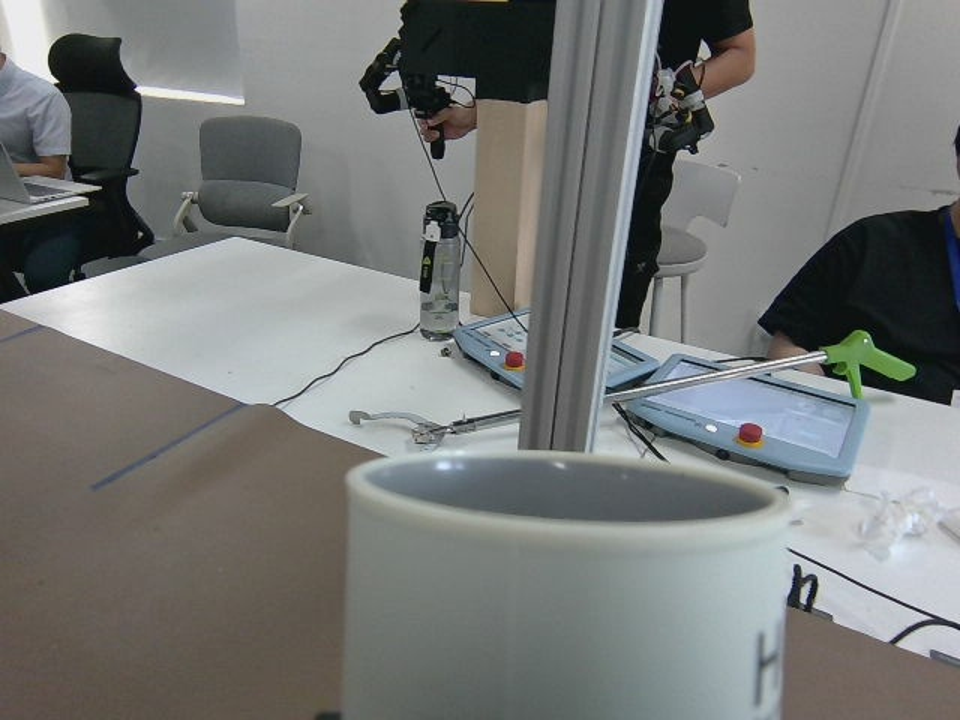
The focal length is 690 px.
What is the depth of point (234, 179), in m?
2.779
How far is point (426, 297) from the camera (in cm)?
120.1
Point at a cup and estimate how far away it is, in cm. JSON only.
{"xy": [528, 584], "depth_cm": 10.7}
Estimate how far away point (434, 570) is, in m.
0.111
